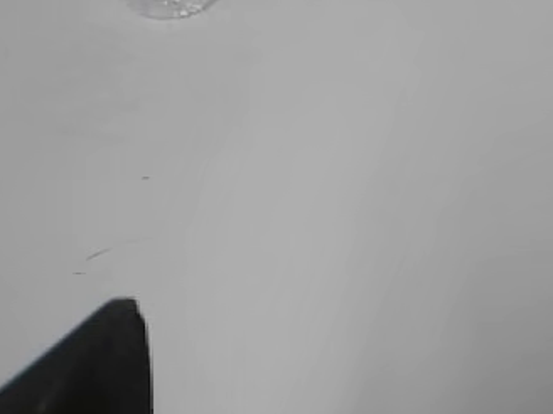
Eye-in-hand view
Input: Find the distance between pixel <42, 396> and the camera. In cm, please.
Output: About 9.5 centimetres
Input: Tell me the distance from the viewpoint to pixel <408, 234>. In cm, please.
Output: About 38.4 centimetres
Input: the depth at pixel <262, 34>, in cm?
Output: About 46.5 centimetres
